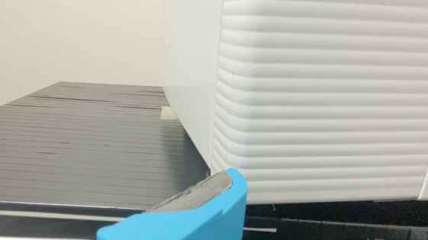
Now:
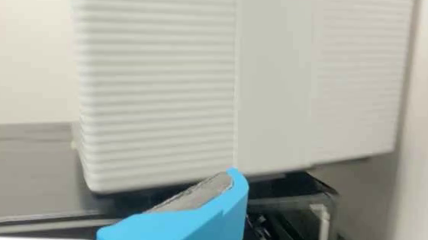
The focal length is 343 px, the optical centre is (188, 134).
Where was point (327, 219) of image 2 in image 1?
out of view
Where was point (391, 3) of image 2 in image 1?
out of view
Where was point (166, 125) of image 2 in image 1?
[344, 124]
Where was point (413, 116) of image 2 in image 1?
out of view
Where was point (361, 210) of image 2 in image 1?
out of view
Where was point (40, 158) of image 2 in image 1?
[131, 128]
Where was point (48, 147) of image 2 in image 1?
[136, 115]
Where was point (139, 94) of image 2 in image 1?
[317, 78]
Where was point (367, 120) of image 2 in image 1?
out of view
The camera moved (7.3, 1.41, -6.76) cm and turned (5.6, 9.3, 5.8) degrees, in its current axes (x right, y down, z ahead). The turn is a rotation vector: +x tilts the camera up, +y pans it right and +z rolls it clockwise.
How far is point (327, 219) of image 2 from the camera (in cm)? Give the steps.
Match in image 1: out of view, so can't triangulate
Depth ≈ 36.3 cm
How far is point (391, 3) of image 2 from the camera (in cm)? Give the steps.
Match in image 1: out of view, so can't triangulate
Depth ≈ 31.1 cm
